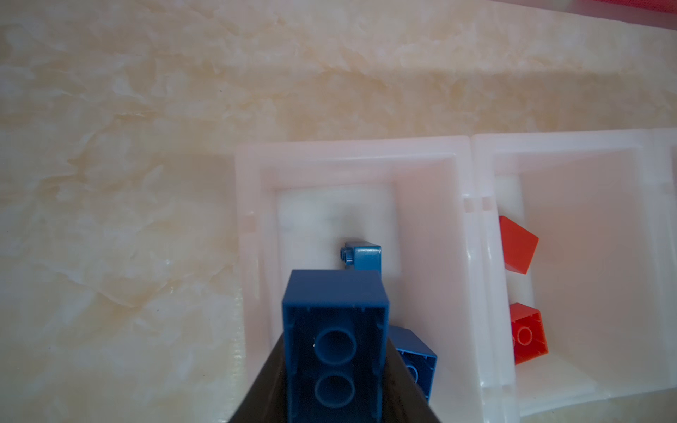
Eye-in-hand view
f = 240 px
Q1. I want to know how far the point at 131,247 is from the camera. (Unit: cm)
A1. It's about 17.0cm away.

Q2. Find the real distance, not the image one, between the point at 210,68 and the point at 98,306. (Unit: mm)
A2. Approximately 181mm.

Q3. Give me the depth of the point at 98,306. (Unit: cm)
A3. Roughly 16.5cm from the viewpoint.

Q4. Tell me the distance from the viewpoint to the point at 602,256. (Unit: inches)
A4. Maybe 6.4in.

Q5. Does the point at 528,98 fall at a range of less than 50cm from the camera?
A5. yes

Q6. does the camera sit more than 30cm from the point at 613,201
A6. no

